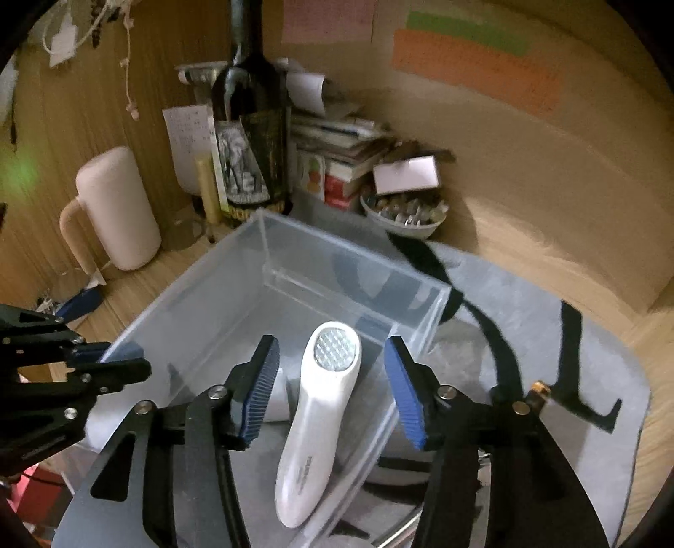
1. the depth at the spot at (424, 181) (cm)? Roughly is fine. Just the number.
26
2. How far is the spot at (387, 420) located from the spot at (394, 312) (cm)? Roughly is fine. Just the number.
10
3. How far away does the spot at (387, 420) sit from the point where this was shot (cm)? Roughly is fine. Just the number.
11
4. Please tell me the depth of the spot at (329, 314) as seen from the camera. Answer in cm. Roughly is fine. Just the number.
23
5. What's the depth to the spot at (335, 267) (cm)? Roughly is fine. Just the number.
20
